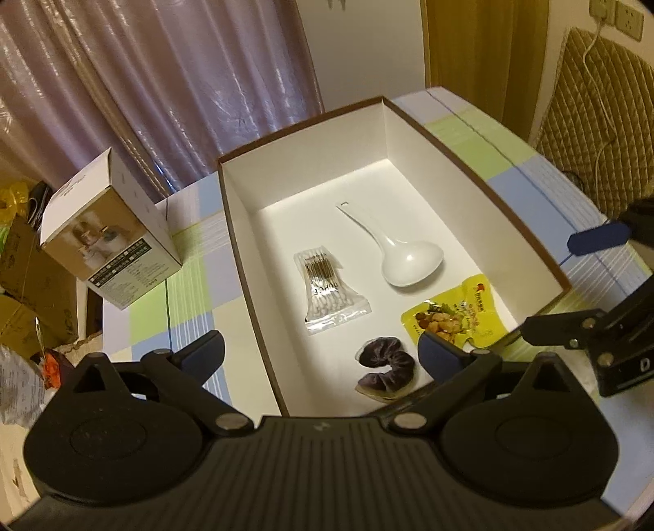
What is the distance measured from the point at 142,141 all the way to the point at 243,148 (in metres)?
1.093

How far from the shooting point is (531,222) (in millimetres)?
350

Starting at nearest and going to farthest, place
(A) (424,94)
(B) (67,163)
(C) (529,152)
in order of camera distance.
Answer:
(C) (529,152), (A) (424,94), (B) (67,163)

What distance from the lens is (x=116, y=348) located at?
37.1 centimetres

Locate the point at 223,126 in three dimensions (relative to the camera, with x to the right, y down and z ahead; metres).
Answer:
(-0.467, -0.640, 1.305)

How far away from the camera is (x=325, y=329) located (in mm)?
334

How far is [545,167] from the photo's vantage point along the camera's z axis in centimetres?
39.4

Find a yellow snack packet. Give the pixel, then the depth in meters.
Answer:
(453, 314), 0.296 meters

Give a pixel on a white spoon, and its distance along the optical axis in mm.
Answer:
[402, 255], 346 mm

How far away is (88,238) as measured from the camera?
29.9cm

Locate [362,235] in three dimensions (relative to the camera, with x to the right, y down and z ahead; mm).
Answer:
(54, -33, 395)

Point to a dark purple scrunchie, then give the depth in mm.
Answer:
(386, 361), 278 mm

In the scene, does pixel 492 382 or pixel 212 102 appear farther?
pixel 212 102

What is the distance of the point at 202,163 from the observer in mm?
1371

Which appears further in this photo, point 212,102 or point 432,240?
point 212,102

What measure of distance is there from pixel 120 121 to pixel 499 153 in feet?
4.398

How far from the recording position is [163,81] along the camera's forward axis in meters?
0.999

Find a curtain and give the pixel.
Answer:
[164, 82]

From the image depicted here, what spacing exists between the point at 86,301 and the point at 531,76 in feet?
5.644

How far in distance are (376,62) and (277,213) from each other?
599 millimetres

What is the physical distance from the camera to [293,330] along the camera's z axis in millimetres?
338
